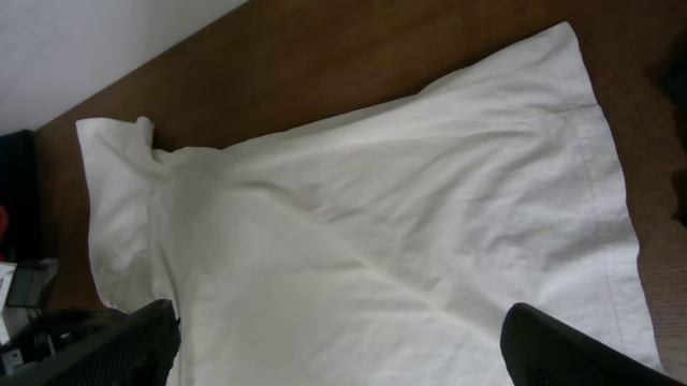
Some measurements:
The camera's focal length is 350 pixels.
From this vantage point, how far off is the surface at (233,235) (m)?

0.386 m

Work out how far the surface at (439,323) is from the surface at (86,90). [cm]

54.1 cm

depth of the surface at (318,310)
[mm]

344 mm

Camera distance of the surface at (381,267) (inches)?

12.6 in

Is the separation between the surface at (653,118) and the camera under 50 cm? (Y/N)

Y

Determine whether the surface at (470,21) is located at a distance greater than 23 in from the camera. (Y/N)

N

